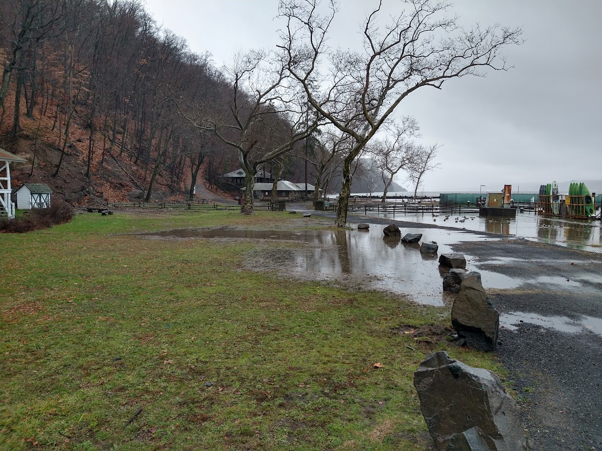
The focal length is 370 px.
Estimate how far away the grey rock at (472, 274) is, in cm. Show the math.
Edge pixels: (464, 276), (481, 281)
Actual span: about 29.4 cm
Span in the image = sqrt((481 - 464)^2 + (281 - 276)^2) = 18 px
Distance = focal length * actual span / span in the image = 370 * 29.4 / 18 = 604.3 cm
